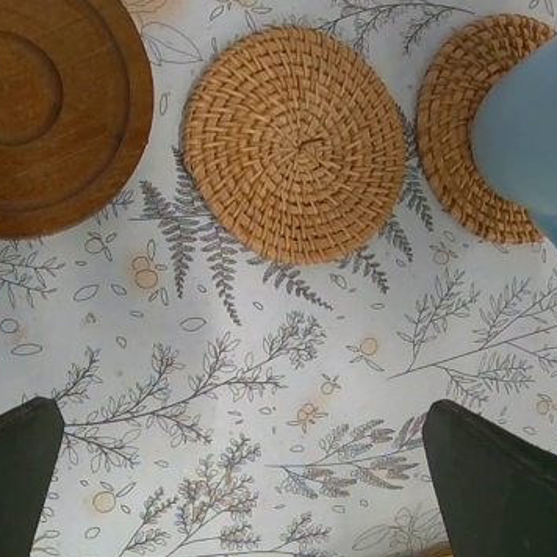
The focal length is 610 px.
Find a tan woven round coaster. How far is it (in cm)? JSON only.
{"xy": [291, 133], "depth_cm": 25.7}
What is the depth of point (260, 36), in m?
0.249
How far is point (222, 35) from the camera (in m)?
0.249
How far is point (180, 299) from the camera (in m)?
0.253
